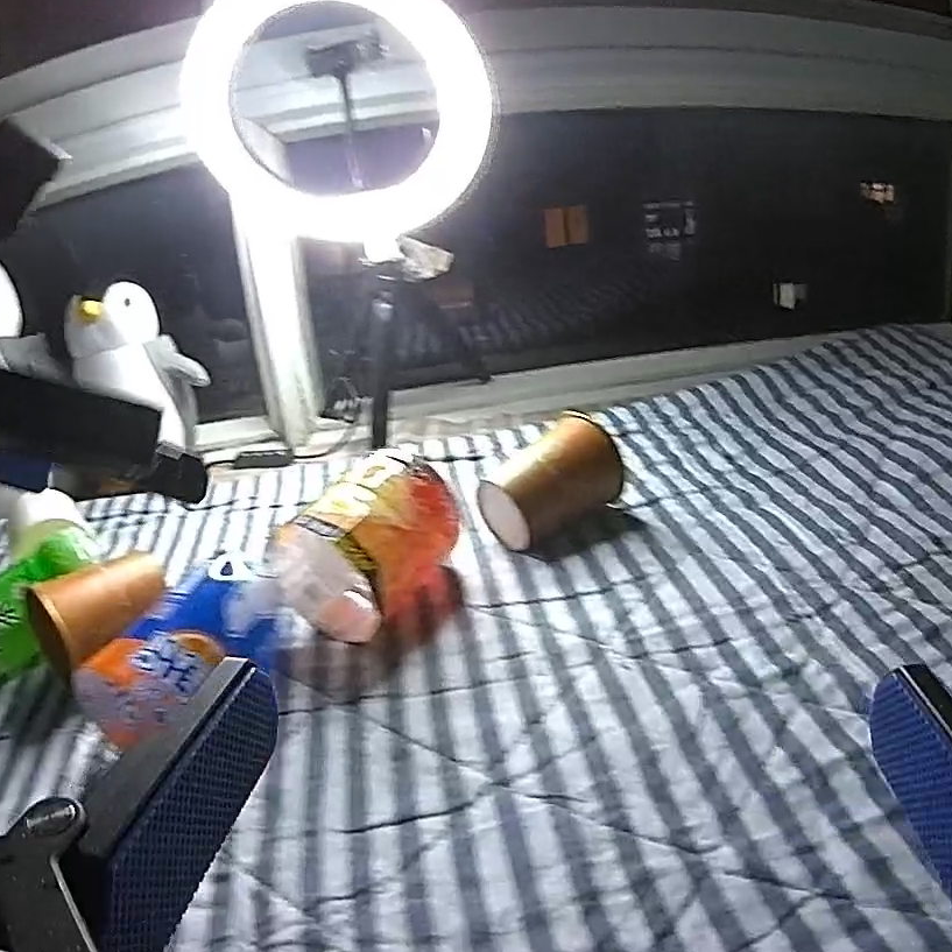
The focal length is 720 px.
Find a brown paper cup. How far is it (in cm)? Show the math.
Position in the image: (570, 474)
Opposite edges: (494, 534), (612, 438)
Size in pixels = sqrt((612 - 494)**2 + (534 - 438)**2) = 152 px
Actual size ~ 10.5 cm
Distance from the camera = focal length * actual size / size in pixels = 720 * 10.5 / 152 = 49.7 cm
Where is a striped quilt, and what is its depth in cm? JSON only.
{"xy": [570, 874], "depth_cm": 25.3}
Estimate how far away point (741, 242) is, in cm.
84.3
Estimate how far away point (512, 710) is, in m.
0.35
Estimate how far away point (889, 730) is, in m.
0.11
